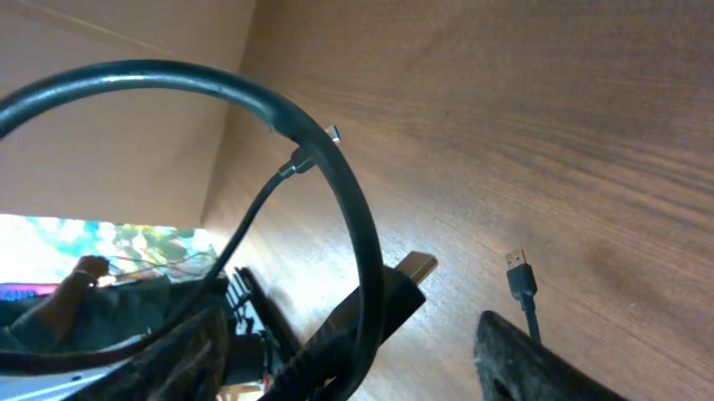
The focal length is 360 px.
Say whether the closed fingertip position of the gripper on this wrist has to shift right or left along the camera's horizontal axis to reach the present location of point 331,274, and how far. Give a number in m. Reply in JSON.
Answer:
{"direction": "left", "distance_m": 0.028}

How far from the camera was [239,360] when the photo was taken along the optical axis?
0.464 m

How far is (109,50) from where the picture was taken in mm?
733

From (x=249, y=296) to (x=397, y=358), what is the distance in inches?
12.33

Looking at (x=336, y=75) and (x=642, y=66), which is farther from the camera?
(x=336, y=75)

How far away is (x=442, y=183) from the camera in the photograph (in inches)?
13.14

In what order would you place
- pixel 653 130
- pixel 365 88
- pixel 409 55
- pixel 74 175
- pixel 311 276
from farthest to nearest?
pixel 74 175 > pixel 311 276 > pixel 365 88 > pixel 409 55 > pixel 653 130

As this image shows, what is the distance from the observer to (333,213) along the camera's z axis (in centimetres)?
47.0

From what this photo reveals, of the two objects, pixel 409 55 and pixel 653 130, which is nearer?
pixel 653 130

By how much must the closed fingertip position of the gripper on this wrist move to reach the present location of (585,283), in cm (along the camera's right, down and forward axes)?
(14.8, 2.0, 13.6)

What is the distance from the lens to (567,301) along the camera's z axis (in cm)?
23.7

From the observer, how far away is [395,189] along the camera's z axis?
383 mm

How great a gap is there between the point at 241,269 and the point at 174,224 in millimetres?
370

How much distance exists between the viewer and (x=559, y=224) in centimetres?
24.8

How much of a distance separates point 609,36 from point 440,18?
0.557 feet

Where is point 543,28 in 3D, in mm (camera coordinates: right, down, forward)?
(146, -132, 277)

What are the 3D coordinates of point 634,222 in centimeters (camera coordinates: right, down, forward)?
(16.7, 1.4, 21.4)

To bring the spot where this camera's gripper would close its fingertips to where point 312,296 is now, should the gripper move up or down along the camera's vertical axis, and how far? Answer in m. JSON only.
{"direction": "down", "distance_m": 0.095}

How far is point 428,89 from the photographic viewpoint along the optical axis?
1.198 feet

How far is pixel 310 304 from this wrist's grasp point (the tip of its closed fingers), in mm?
405

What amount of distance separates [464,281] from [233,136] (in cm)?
68.4

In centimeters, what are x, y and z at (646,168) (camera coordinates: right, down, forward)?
(17.4, -1.8, 21.4)

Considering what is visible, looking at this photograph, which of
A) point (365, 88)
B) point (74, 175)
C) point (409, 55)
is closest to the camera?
point (409, 55)

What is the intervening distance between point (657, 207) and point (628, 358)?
0.089m

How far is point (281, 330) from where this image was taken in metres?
0.530

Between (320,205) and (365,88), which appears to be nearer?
(365,88)

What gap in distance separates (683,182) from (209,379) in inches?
9.89
